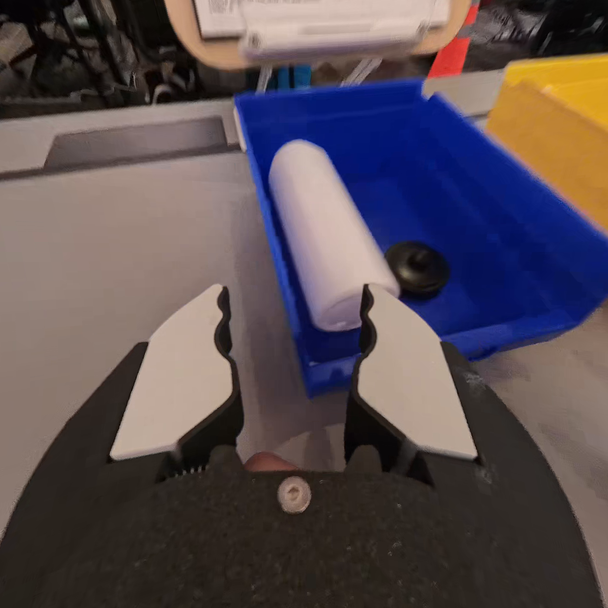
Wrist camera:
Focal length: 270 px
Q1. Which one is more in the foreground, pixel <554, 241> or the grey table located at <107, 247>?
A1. pixel <554, 241>

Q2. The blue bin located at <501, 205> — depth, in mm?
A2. 239

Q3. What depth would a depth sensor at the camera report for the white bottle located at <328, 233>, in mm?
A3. 226

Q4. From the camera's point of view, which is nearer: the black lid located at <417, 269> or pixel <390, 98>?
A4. black lid located at <417, 269>

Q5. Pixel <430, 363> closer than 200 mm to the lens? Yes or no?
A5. yes

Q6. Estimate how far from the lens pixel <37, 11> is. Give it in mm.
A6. 1670

